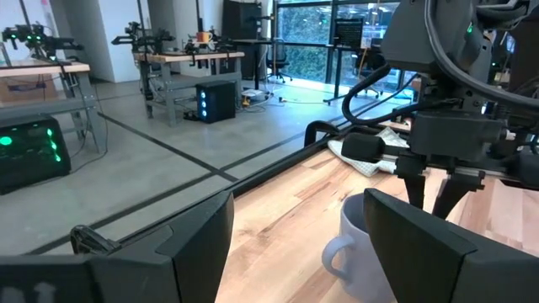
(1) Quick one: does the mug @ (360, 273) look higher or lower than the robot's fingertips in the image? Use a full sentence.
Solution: In the image, the mug @ (360, 273) appears lower than the robot's fingertips.
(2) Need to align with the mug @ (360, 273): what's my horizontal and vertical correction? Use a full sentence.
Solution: In the wrist camera view, aligning the jaws with the mug @ (360, 273) takes a move of 83 millimeters to the right and 164 millimeters down.
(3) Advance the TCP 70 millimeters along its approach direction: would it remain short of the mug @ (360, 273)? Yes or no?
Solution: Yes
